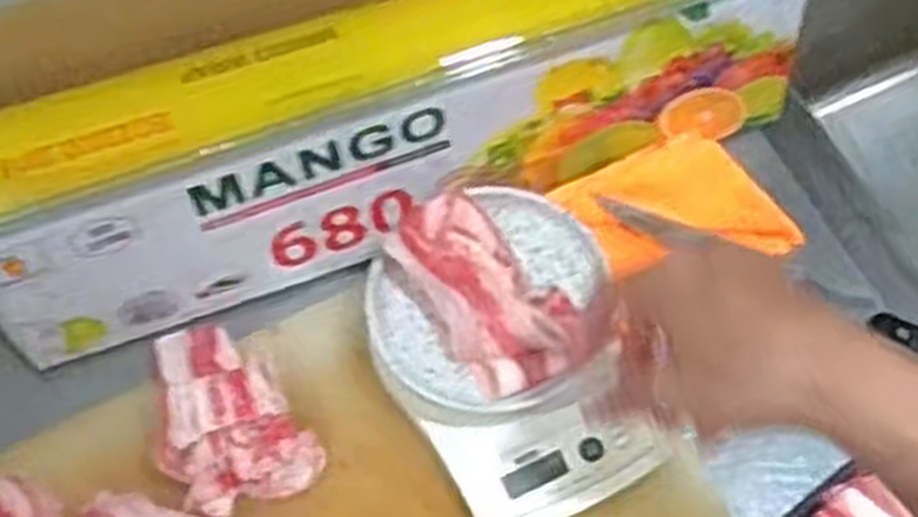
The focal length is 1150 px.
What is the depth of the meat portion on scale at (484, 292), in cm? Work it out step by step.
Endpoints: (407, 209), (561, 375)
Actual span ≈ 12.4 cm
Apparent span = √((561 - 407)² + (375 - 209)²) = 226 px
Depth = focal length · actual span / apparent span = 1150 · 12.4 / 226 = 63.1 cm
